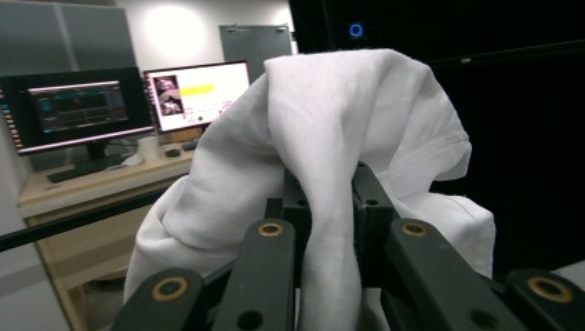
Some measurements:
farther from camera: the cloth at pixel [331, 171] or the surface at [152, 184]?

The surface at [152, 184] is further away.

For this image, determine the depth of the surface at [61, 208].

Around 1.2 m.

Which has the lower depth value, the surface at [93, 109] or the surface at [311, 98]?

The surface at [311, 98] sits closer.

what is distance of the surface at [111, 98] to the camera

Somewhere near 1.6 m.

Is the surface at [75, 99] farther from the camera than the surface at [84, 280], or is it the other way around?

Probably the surface at [75, 99].

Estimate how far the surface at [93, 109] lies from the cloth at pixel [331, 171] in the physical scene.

Best guess: 1.9 m.

